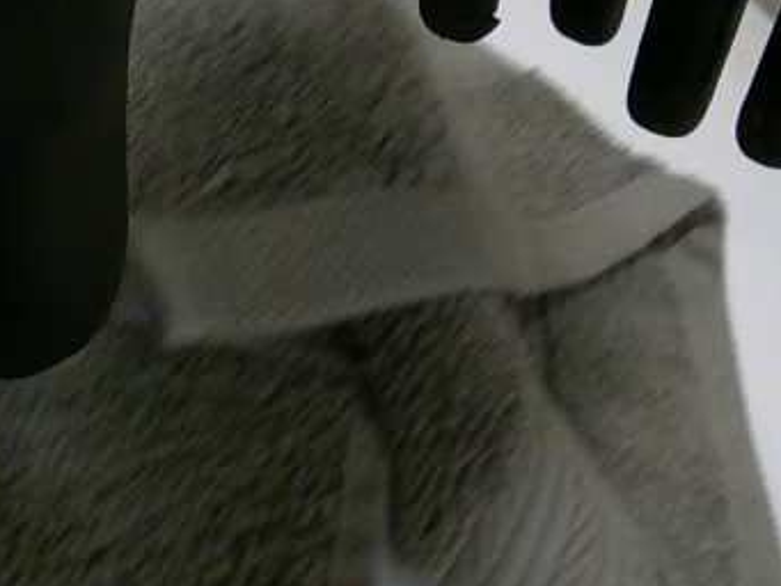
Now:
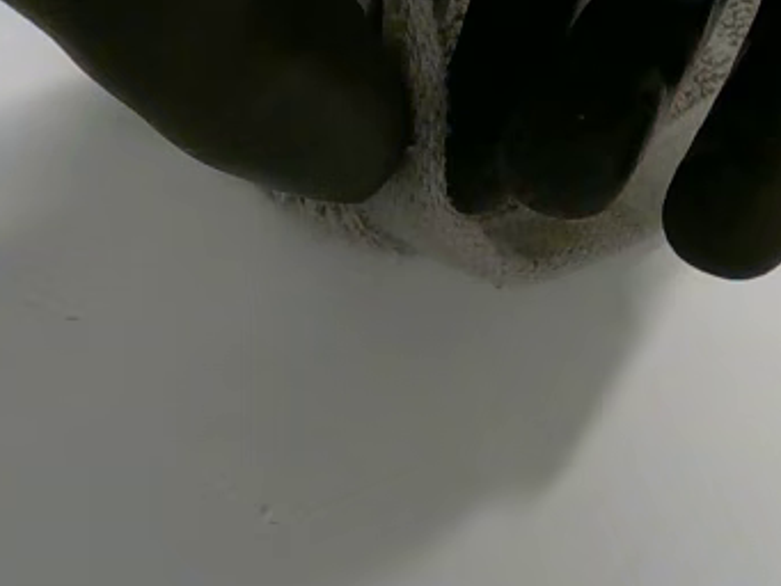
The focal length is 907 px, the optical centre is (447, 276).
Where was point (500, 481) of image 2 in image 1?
out of view
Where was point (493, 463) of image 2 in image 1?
out of view
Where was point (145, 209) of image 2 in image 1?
out of view
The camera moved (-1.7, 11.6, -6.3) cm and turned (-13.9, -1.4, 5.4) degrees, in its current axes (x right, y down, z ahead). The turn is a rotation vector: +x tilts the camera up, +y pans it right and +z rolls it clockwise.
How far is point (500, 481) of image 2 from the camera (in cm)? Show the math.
Match in image 1: out of view, so can't triangulate
Depth by eye ≈ 13.4 cm
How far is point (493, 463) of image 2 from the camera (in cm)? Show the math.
Match in image 1: out of view, so can't triangulate
Depth by eye ≈ 13.5 cm
